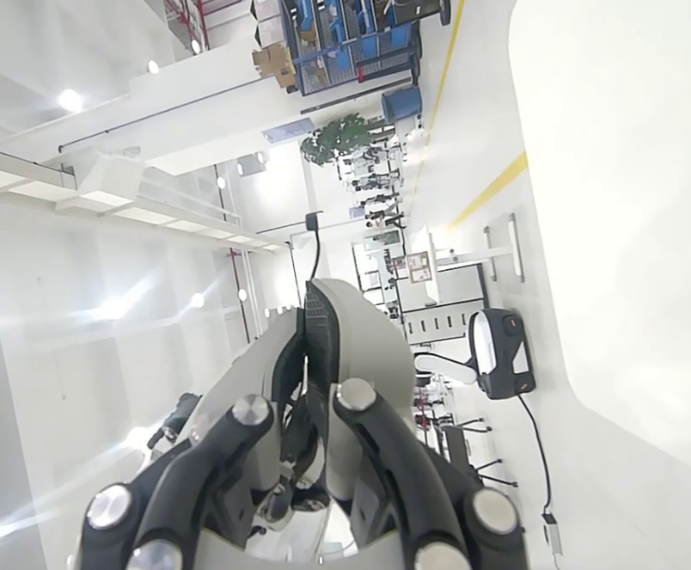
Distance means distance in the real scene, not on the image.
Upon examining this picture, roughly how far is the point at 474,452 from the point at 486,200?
335.2 centimetres

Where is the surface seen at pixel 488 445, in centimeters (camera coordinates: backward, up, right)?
(-457.1, -188.4, 162.4)

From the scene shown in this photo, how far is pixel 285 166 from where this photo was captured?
7320mm

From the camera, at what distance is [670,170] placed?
360 millimetres

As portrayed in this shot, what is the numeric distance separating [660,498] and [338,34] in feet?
15.520

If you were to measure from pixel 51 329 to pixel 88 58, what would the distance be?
3.773m

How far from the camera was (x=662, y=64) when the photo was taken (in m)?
0.351

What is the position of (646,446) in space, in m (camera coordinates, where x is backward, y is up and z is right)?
(-1.736, -0.686, 1.247)

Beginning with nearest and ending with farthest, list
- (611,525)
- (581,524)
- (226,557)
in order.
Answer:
(226,557), (611,525), (581,524)

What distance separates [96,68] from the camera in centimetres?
514.1

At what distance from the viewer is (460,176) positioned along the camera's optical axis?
12.789 ft

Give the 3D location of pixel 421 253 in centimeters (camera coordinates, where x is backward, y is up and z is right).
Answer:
(-294.1, 22.7, 53.7)

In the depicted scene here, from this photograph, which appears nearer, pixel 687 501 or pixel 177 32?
pixel 687 501

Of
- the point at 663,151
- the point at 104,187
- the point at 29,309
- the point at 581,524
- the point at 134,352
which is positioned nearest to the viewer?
the point at 663,151

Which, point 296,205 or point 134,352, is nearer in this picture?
point 134,352

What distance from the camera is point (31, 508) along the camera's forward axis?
338.5 cm

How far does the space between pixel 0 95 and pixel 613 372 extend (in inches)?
233.47

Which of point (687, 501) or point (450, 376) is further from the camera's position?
point (450, 376)

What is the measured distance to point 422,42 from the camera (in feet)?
14.904

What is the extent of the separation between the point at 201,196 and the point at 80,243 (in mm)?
2484

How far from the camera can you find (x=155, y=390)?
16.977 ft

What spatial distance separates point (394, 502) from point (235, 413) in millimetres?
38

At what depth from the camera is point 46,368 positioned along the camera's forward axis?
3847mm
